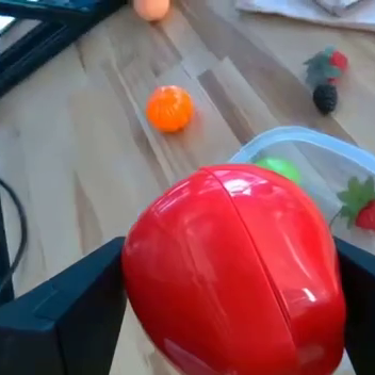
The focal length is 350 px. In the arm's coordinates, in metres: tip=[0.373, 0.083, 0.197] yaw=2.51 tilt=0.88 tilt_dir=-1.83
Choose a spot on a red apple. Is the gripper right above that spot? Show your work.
Red apple: at (237, 272)
Where the gripper would land: (229, 251)
Offset right in the image ≈ 0.011 m
Offset up in the image ≈ -0.013 m
Image right, in the arm's axes = (cos(yaw), sin(yaw)) = (cos(2.51), sin(2.51)) = (-0.807, 0.590)
Image up, in the arm's axes = (-sin(yaw), cos(yaw)) = (-0.590, -0.807)
Move = offset right × image right + offset up × image up = 0.011 × (-0.807, 0.590) + (-0.013) × (-0.590, -0.807) = (-0.001, 0.017) m
Target = tip + move = (0.373, 0.083) + (-0.001, 0.017) = (0.372, 0.100) m
Length of the move = √((-0.001)² + 0.017²) = 0.017 m
Lined up (within 0.02 m)? 0.017 < 0.02, so yes
